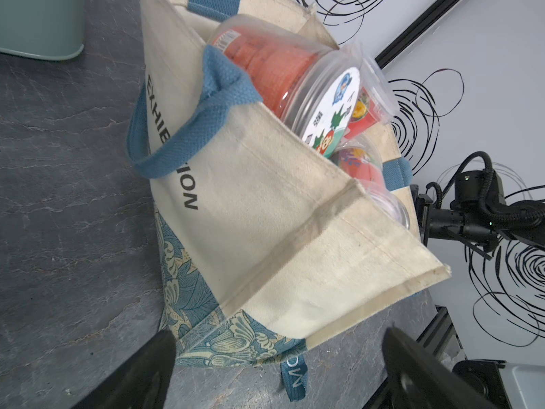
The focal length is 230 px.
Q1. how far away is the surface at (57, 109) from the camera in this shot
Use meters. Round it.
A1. 0.25 meters

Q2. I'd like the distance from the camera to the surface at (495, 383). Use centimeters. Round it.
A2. 34 centimeters

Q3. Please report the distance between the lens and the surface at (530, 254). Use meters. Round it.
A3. 0.52 meters

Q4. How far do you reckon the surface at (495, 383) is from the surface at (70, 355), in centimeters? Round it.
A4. 55 centimeters

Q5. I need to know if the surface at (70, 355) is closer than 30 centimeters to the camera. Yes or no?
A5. yes

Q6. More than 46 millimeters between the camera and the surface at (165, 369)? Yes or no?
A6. yes

